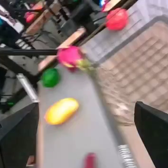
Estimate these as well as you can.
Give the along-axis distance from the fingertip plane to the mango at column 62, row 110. 308 mm
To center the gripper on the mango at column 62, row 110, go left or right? left
